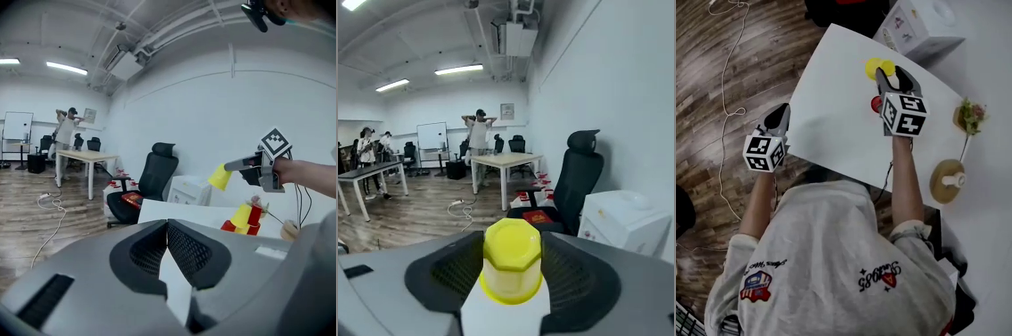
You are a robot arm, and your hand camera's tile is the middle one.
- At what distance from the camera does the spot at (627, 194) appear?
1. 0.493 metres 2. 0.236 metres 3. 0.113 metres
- 1. 0.493 metres
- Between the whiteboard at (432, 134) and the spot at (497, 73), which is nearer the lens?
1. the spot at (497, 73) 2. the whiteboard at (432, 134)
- 1. the spot at (497, 73)
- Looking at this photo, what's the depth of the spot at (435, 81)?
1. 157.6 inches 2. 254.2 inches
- 1. 157.6 inches
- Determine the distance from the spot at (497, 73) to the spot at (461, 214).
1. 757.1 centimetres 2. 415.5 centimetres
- 2. 415.5 centimetres
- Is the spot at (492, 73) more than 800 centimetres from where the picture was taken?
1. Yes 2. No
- 2. No
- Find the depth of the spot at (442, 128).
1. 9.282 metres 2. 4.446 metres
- 2. 4.446 metres
